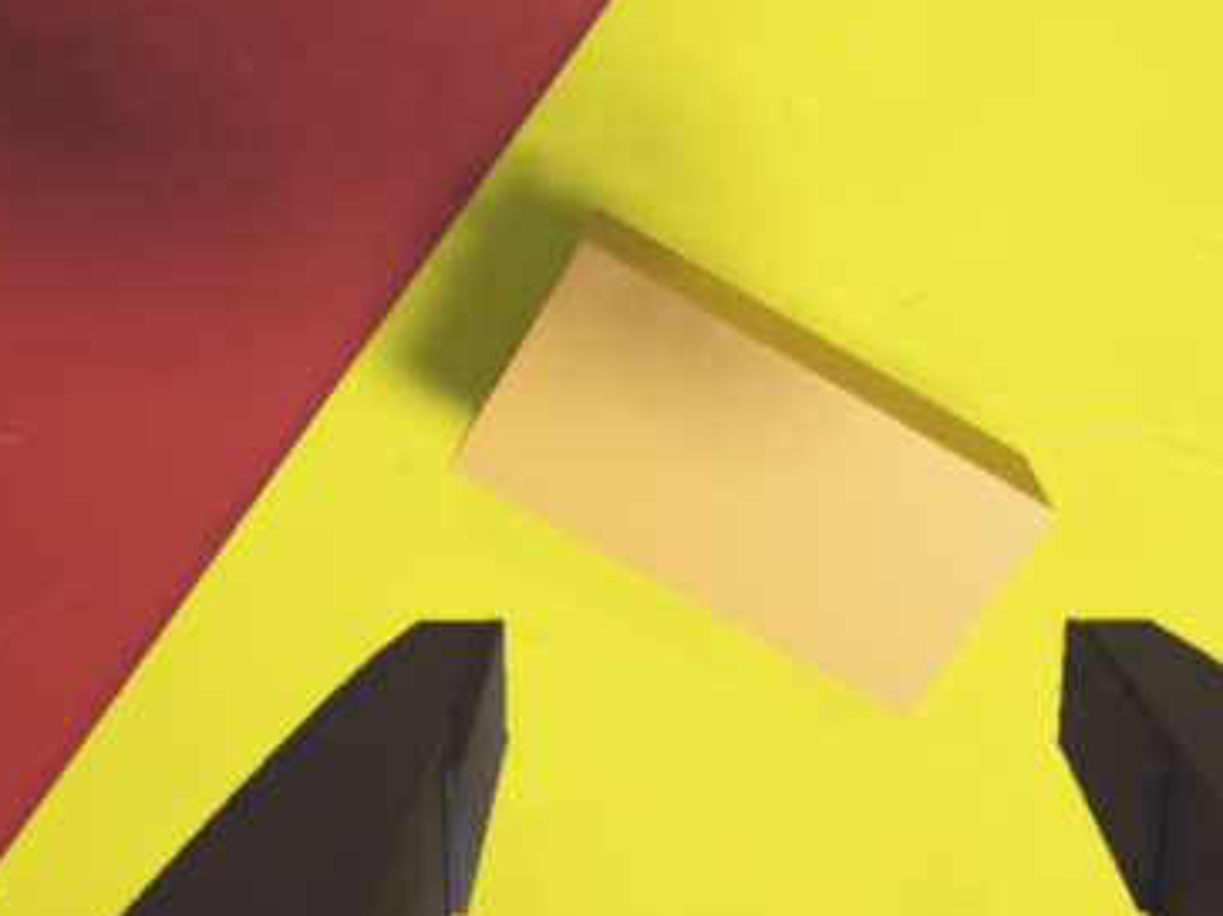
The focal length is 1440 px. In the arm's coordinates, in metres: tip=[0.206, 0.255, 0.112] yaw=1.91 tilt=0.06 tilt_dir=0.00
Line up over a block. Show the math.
Block: at (753, 466)
Where the gripper would land: (767, 477)
Gap right in the image: about -0.002 m
Gap up in the image: about 0.002 m
Image right, in the arm's axes = (cos(yaw), sin(yaw)) = (cos(1.91), sin(1.91)) = (-0.333, 0.943)
Image up, in the arm's axes = (-sin(yaw), cos(yaw)) = (-0.943, -0.333)
Move = gap right * image right + gap up * image up = -0.002 * (-0.333, 0.943) + 0.002 * (-0.943, -0.333) = (-0.001, -0.003) m
New position = tip + move = (0.206, 0.255) + (-0.001, -0.003) = (0.205, 0.252) m
Distance to move = sqrt((-0.001)^2 + (-0.003)^2) = 0.003 m
Lined up already (within 0.02 m)? 0.003 < 0.02, so yes
